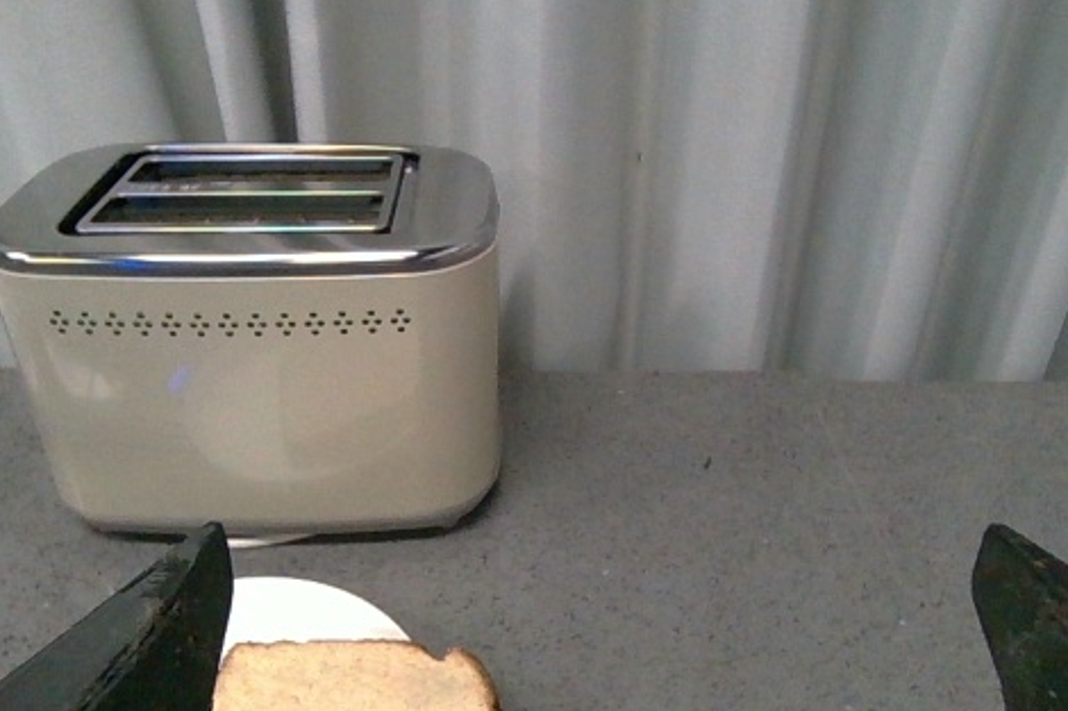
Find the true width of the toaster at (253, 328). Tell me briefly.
The toaster at (253, 328): about 0.24 m.
